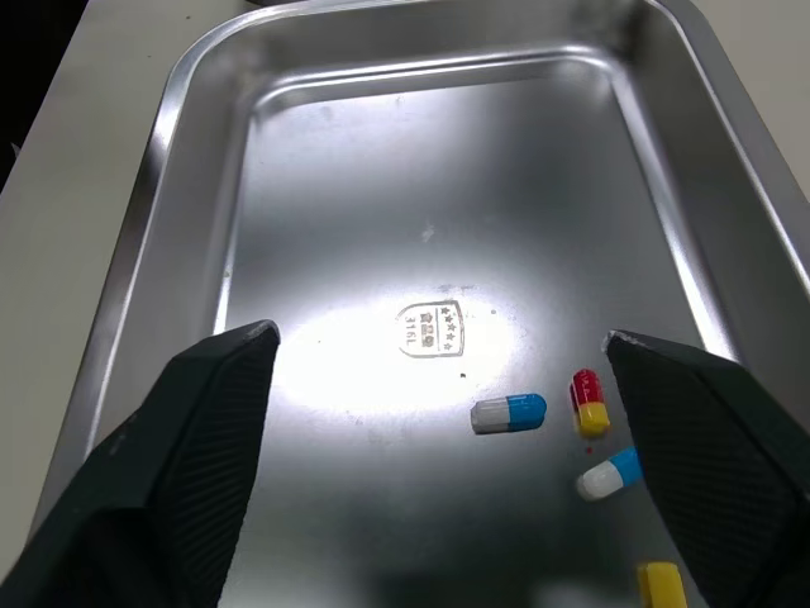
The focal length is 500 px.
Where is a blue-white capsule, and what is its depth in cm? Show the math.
Pixel: (515, 412)
Edges: (470, 418), (546, 409)
Span in the image = sqrt((546 - 470)**2 + (418 - 409)**2) = 77 px
Actual span ~ 2.2 cm
Depth = focal length * actual span / span in the image = 500 * 2.2 / 77 = 14.3 cm
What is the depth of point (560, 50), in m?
0.216
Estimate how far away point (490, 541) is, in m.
0.132
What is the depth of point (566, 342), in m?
0.158
